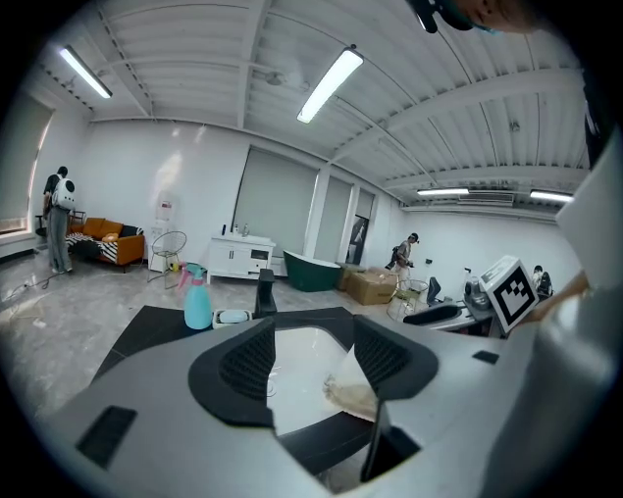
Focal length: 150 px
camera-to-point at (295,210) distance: 3.04 m
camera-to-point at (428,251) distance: 3.60 m
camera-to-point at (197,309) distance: 0.32 m
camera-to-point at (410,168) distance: 2.51 m
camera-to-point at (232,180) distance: 2.34 m
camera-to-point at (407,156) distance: 2.16 m
